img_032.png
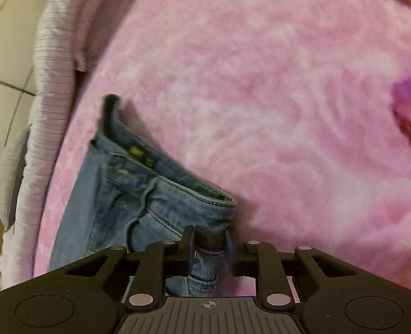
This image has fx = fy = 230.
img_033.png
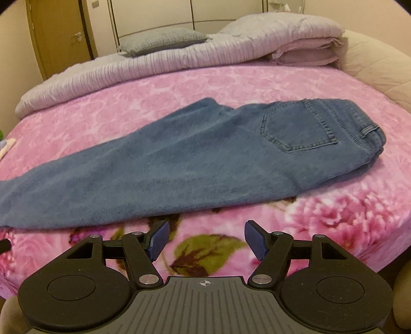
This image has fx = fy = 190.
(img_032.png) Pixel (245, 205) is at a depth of 7.5 inches.
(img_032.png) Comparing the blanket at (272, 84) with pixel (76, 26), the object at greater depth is pixel (76, 26).
